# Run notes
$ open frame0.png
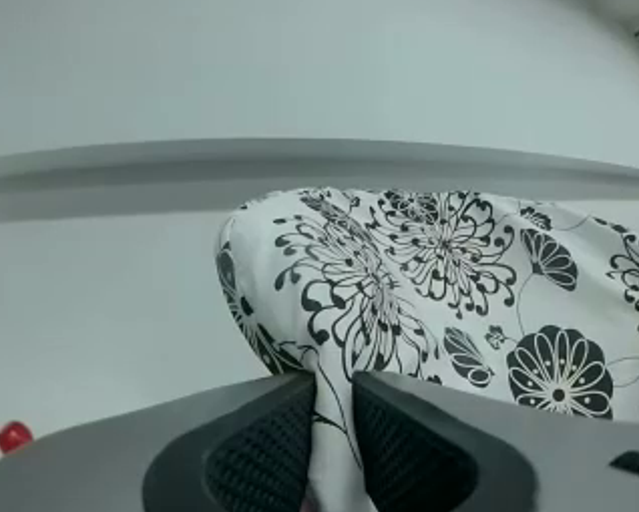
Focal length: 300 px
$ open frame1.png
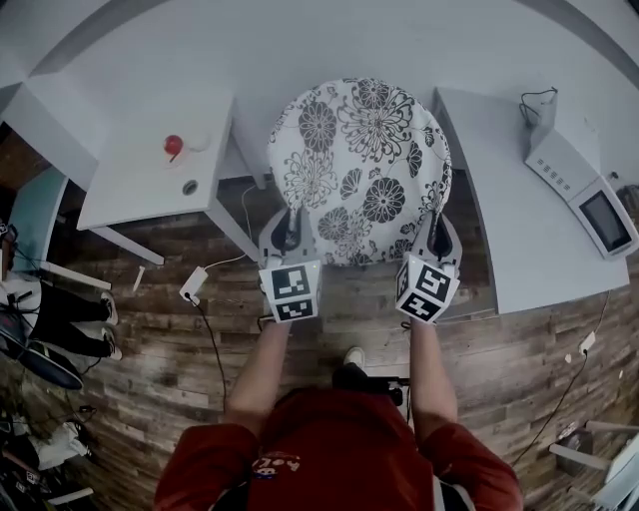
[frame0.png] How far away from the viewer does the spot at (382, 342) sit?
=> approx. 12.0 centimetres
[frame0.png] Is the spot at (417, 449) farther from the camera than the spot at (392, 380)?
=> no
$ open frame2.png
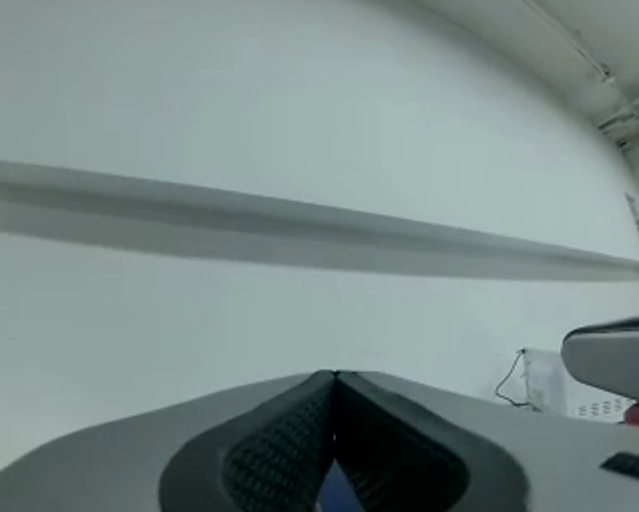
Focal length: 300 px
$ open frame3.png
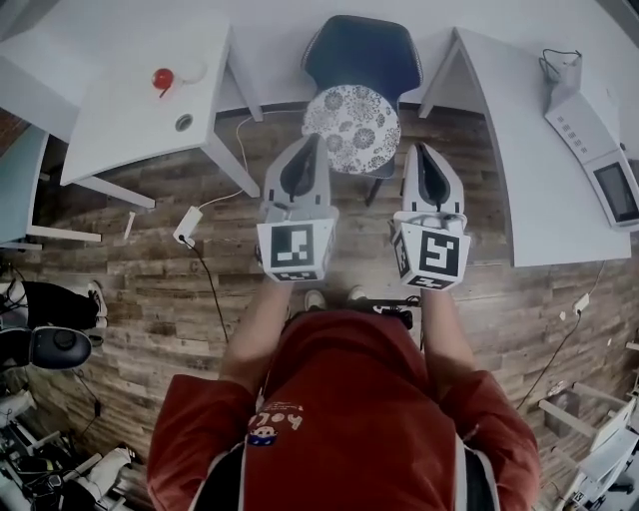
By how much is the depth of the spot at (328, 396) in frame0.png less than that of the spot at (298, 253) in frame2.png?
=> 84.8 centimetres
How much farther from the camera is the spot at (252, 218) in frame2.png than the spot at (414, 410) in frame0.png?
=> 83.3 centimetres
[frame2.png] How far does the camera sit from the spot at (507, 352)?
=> approx. 122.1 centimetres
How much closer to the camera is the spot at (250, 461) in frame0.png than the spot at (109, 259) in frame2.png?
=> 65.8 centimetres
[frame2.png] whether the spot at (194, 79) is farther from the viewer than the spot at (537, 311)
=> no
